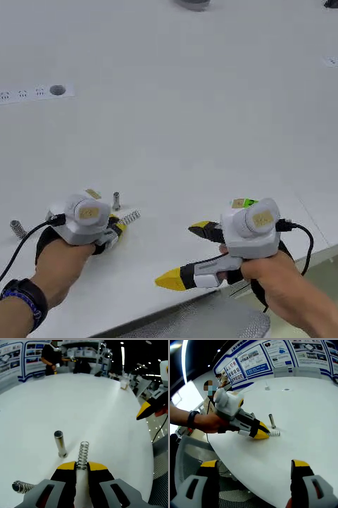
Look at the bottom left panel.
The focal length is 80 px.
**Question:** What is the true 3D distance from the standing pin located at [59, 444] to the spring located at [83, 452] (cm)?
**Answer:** 5.5 centimetres.

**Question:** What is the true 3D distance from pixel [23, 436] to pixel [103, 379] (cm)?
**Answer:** 114.3 centimetres.

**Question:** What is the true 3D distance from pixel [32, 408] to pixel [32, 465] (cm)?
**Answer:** 19.9 centimetres.

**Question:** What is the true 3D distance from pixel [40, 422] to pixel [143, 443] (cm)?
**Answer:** 28.2 centimetres.

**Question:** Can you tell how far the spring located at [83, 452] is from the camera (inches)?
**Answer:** 5.3 inches.

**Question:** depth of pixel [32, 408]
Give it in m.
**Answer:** 0.221 metres.

